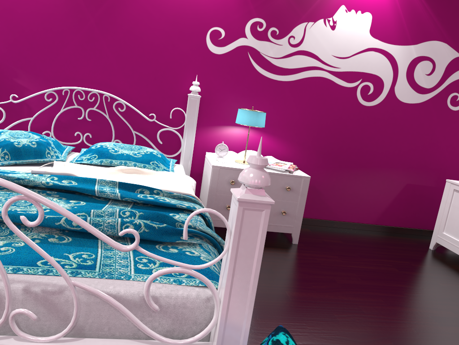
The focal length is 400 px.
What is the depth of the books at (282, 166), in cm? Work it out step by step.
Opposite edges: (268, 164), (298, 169)
True size ≈ 23.3 cm
Size in pixels = √((298 - 268)² + (169 - 164)²) = 30 px
Depth = focal length · true size / size in pixels = 400 · 23.3 / 30 = 310.7 cm
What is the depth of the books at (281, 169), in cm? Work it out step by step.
Opposite edges: (265, 167), (298, 169)
True size ≈ 25.2 cm
Size in pixels = √((298 - 265)² + (169 - 167)²) = 33 px
Depth = focal length · true size / size in pixels = 400 · 25.2 / 33 = 305.5 cm
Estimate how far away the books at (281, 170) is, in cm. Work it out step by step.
Opposite edges: (265, 167), (293, 171)
True size ≈ 22.4 cm
Size in pixels = √((293 - 265)² + (171 - 167)²) = 28 px
Depth = focal length · true size / size in pixels = 400 · 22.4 / 28 = 320.0 cm
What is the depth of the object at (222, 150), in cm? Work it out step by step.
Opposite edges: (218, 144), (224, 156)
True size ≈ 10.7 cm
Size in pixels = √((224 - 218)² + (156 - 144)²) = 13 px
Depth = focal length · true size / size in pixels = 400 · 10.7 / 13 = 329.2 cm
